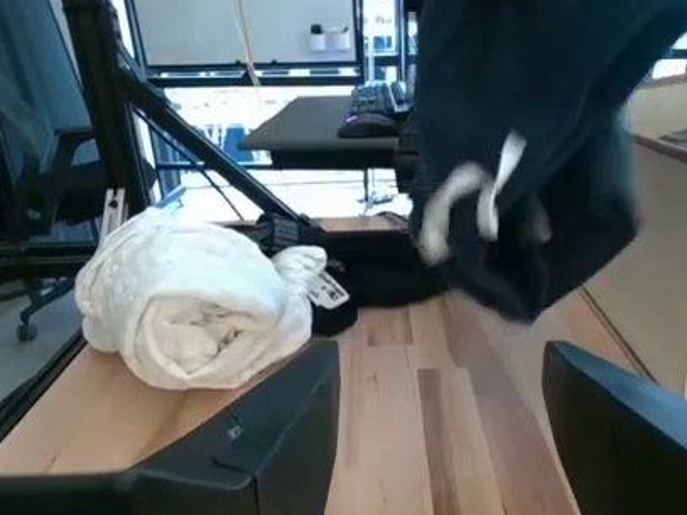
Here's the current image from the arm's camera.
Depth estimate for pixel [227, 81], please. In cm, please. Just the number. 353
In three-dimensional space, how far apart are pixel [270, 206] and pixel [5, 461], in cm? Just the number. 36
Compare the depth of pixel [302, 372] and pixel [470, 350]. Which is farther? pixel [470, 350]
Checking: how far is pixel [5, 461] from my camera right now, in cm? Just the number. 42
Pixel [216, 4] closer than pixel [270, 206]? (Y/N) N.
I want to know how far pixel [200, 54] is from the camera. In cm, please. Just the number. 349
